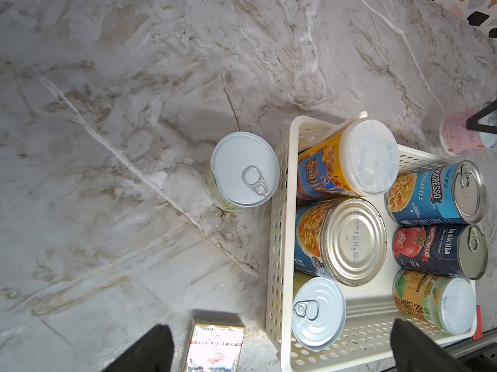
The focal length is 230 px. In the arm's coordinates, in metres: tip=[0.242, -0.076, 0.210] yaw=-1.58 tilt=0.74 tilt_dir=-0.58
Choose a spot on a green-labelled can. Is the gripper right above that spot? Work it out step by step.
Green-labelled can: pixel (244, 170)
Where the gripper would land: (208, 272)
Error right in the picture ≈ 0.022 m
Error up in the picture ≈ 0.102 m
Picture right, in the arm's axes = (cos(yaw), sin(yaw)) = (cos(-1.58), sin(-1.58)) = (-0.009, -1.000)
Picture up, in the arm's axes = (-sin(yaw), cos(yaw)) = (1.000, -0.009)
Move = error right · picture right + error up · picture up = 0.022 · (-0.009, -1.000) + 0.102 · (1.000, -0.009) = (0.102, -0.023) m
New position = tip + move = (0.242, -0.076) + (0.102, -0.023) = (0.344, -0.099) m
Distance to move = √(0.102² + (-0.023)²) = 0.105 m
Lined up (within 0.02 m)? 0.105 ≥ 0.02, so no
